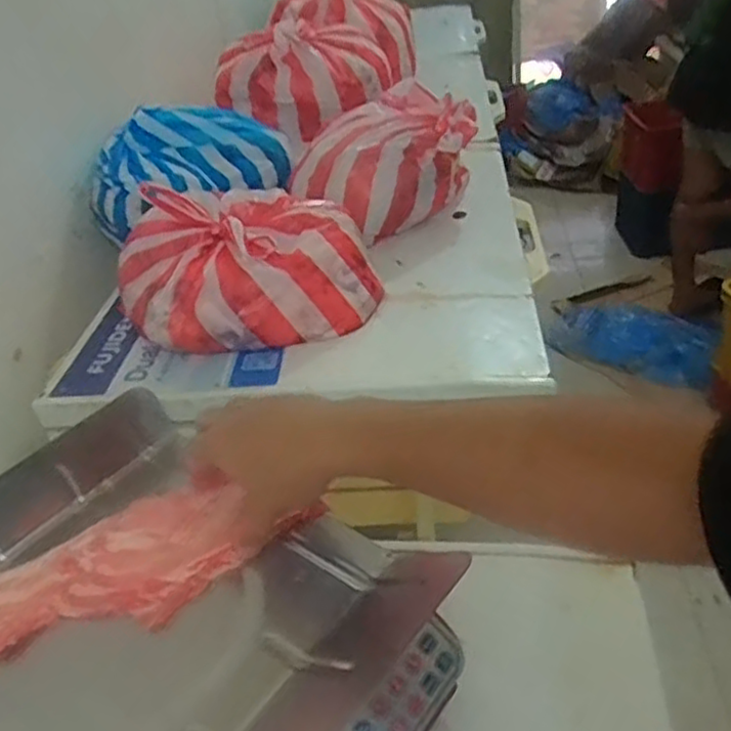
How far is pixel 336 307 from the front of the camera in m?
0.95

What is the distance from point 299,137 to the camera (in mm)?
1572

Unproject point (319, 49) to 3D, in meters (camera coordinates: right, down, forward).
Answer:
(-0.093, -0.644, 1.466)

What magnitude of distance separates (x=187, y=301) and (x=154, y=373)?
10.6 cm

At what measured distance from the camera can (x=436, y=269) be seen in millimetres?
1065

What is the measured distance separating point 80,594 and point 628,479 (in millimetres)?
374

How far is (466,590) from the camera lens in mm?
597

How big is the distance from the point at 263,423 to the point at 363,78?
3.865 feet

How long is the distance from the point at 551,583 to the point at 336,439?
26.2 cm

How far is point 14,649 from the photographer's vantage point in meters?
0.48

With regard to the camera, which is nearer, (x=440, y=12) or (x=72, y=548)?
(x=72, y=548)

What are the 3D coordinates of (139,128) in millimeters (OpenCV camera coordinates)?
(-383, -403, 1221)

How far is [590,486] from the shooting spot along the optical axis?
1.298 ft

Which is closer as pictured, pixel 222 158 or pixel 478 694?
pixel 478 694

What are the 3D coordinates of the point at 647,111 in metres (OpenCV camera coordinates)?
(1.001, -0.903, 2.551)

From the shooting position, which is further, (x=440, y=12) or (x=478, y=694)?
(x=440, y=12)

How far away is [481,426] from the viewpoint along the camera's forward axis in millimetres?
416

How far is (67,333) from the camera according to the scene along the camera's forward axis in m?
1.08

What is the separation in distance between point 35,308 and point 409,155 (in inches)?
23.30

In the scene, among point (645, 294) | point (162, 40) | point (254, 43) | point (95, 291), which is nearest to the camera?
point (95, 291)

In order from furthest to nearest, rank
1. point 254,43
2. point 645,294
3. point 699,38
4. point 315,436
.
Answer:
point 645,294 > point 699,38 > point 254,43 > point 315,436

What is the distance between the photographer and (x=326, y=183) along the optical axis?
3.600 ft

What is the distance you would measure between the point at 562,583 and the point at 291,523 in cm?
23.7
